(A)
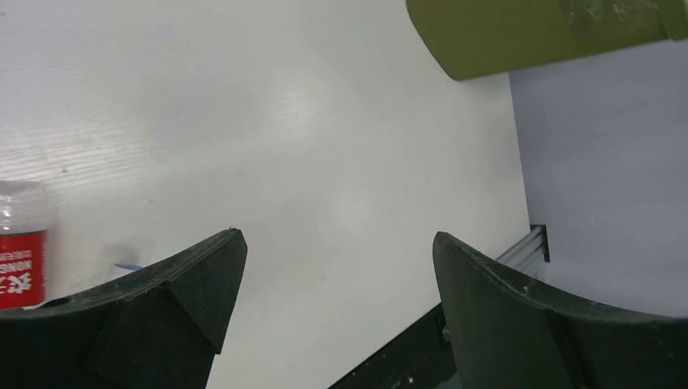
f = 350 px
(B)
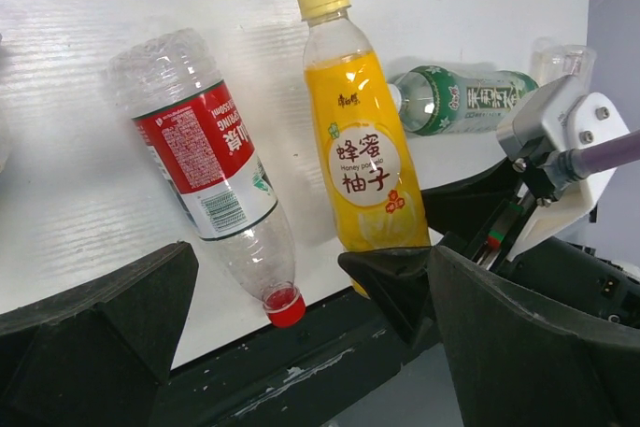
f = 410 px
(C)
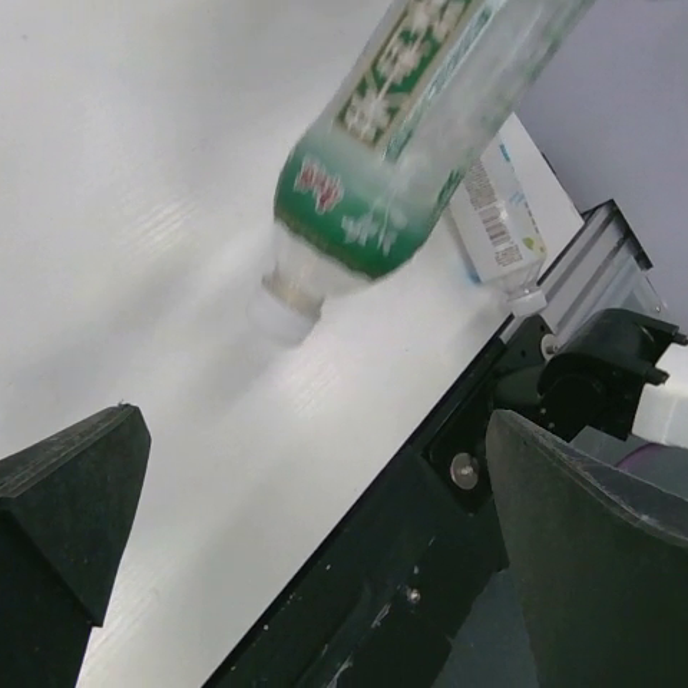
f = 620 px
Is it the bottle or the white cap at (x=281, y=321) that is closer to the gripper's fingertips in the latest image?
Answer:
the white cap
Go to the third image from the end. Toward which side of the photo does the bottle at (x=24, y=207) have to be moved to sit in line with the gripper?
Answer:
right
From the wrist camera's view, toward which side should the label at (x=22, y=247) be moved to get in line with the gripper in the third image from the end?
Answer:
right
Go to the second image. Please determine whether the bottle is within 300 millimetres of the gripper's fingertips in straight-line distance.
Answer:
yes
